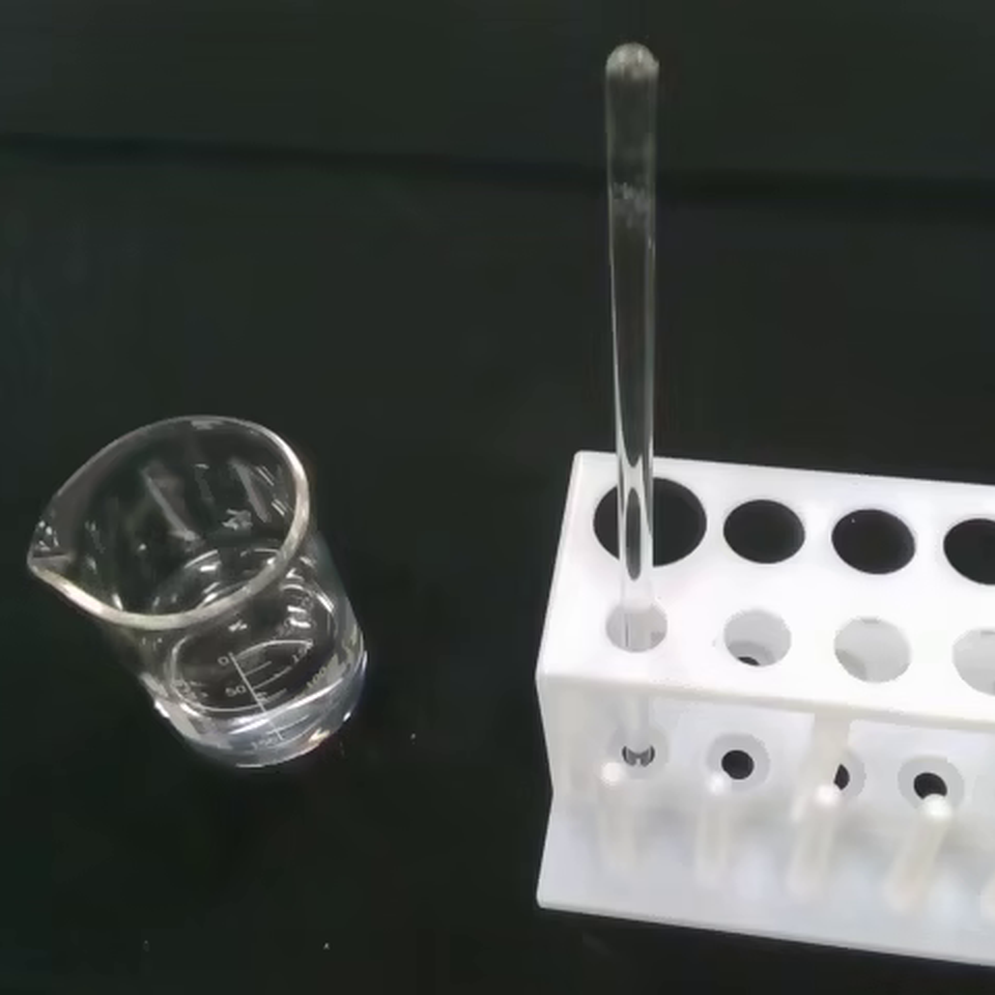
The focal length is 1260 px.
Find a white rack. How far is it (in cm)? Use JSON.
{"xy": [894, 707], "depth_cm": 30.2}
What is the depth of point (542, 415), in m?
0.472
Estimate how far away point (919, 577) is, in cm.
32.2
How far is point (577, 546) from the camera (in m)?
0.334
